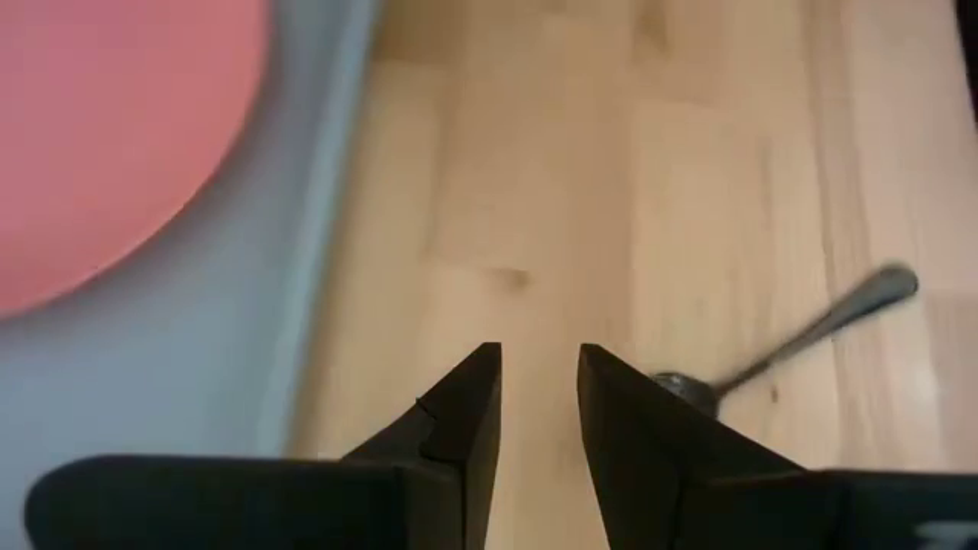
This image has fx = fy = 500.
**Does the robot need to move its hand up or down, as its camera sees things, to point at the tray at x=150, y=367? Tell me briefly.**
Down, in the camera frame.

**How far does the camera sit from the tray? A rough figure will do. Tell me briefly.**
Depth: 20 cm.

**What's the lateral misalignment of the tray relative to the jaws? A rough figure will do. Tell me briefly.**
Approximately 15 cm left.

